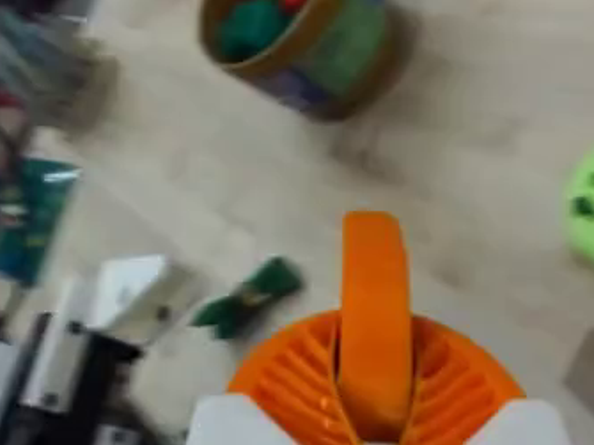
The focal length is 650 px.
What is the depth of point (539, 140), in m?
0.417
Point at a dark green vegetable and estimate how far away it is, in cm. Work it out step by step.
Position in the image: (247, 295)
Opposite edges: (209, 328), (295, 267)
Size in the image = sqrt((295 - 209)^2 + (328 - 267)^2) = 105 px
True size ≈ 8.6 cm
Depth = focal length * true size / size in the image = 650 * 8.6 / 105 = 53.2 cm
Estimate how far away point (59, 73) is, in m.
0.861
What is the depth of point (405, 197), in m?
0.473
